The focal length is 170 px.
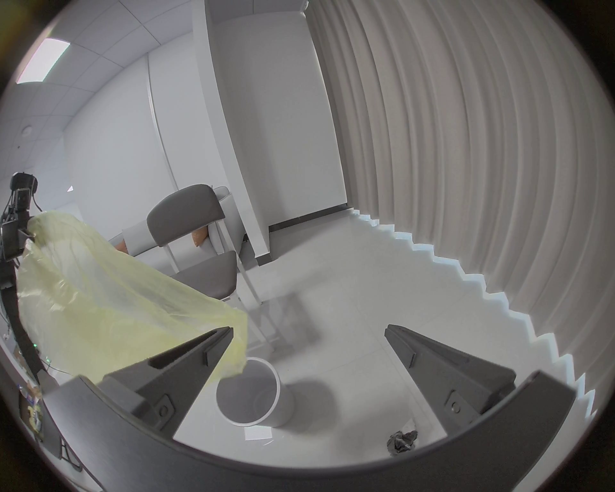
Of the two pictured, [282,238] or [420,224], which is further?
[282,238]

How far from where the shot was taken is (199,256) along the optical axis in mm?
1246

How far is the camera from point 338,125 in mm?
1683

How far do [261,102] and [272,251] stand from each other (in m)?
1.699

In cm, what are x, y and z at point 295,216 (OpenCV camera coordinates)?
(-15.3, -39.2, 211.6)

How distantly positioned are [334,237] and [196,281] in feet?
4.152

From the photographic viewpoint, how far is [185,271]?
72.1 centimetres

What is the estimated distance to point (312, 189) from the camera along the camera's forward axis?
2.026 metres

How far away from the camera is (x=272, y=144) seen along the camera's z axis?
1.710 m

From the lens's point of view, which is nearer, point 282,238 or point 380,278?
point 380,278

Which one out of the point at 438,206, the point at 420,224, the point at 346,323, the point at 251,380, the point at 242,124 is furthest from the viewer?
the point at 242,124

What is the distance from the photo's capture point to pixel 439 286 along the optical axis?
0.796 meters

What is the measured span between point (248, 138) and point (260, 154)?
0.236 meters

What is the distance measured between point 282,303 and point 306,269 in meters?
0.355

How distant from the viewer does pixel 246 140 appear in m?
1.620

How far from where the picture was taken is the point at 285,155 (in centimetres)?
179.0

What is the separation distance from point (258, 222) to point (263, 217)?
1.919 ft

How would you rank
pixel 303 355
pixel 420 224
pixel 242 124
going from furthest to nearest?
pixel 242 124
pixel 420 224
pixel 303 355

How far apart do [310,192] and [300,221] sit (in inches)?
15.41

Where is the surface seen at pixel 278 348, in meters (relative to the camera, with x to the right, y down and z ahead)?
(-0.142, 0.508, 0.742)

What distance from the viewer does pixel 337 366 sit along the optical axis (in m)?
0.605

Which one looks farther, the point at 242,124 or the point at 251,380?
the point at 242,124

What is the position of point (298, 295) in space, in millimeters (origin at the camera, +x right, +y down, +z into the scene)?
(-56, 313, 1047)
